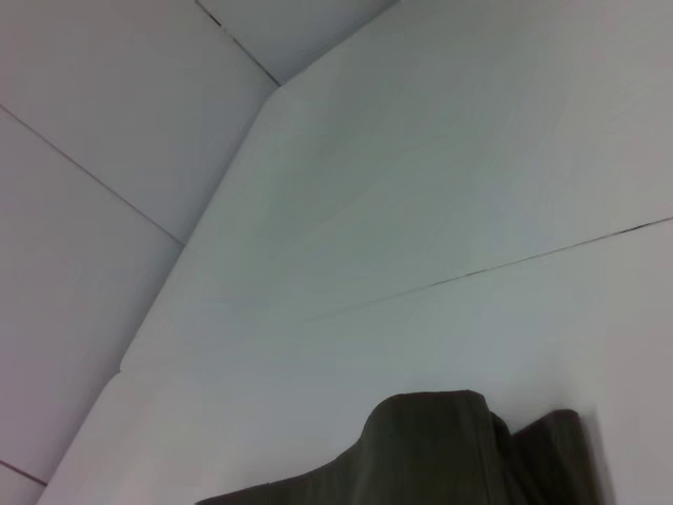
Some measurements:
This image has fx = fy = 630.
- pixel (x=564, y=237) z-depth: 406 mm
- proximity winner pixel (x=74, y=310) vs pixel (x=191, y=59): pixel (x=74, y=310)
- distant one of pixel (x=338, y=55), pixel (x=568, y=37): pixel (x=338, y=55)
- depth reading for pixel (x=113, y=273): 934 mm
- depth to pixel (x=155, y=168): 1014 mm
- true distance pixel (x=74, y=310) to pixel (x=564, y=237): 704 mm
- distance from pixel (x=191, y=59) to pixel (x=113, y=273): 402 mm
